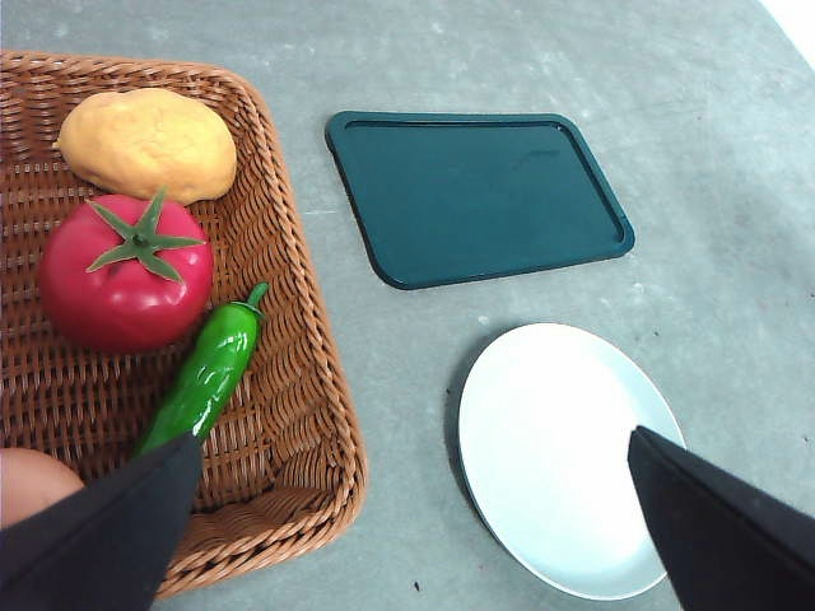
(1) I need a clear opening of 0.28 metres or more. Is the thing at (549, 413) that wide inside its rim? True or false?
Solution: False.
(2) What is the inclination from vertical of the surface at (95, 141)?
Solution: Around 41 deg.
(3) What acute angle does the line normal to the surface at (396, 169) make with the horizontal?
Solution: Around 89 deg.
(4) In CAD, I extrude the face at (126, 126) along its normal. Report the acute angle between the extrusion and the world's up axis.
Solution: Around 21 deg.
